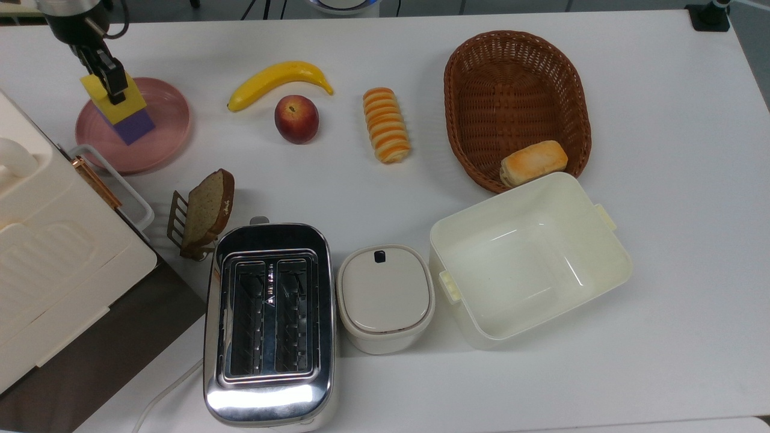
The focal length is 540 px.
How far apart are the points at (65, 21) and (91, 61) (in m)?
0.080
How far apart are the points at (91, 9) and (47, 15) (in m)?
0.053
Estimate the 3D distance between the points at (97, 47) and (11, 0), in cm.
10.7
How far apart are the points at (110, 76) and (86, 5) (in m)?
0.103
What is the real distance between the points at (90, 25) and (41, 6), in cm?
5.9
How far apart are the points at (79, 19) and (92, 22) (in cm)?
1.9
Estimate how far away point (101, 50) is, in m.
0.759
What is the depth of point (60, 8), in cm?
67.6
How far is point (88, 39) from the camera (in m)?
0.734
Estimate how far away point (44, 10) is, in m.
0.680
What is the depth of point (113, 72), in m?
0.762
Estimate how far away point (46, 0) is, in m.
0.666
